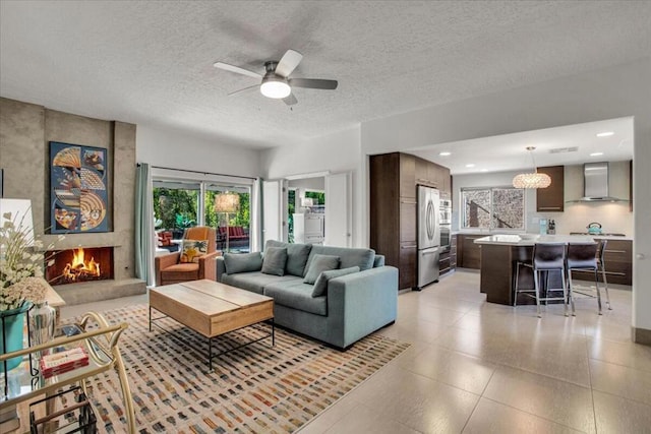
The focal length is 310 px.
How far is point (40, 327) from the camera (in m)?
1.537
